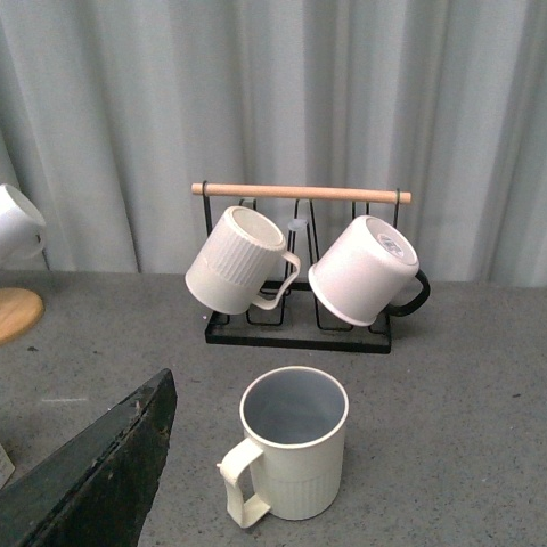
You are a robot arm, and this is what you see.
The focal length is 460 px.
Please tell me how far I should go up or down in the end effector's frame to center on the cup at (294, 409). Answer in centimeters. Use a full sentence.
For the arm to point straight at the cup at (294, 409), its up/down shift in the end effector's frame is 23.4 cm down.
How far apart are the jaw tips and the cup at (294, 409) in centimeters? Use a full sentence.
The straight-line distance between the gripper tips and the cup at (294, 409) is 32.0 cm.
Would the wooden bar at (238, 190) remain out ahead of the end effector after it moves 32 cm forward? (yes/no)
yes
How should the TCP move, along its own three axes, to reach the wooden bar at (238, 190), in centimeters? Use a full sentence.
In the gripper's frame, the offset from the fingertips to the wooden bar at (238, 190) is 9.9 cm left, 10.4 cm down and 42.6 cm forward.
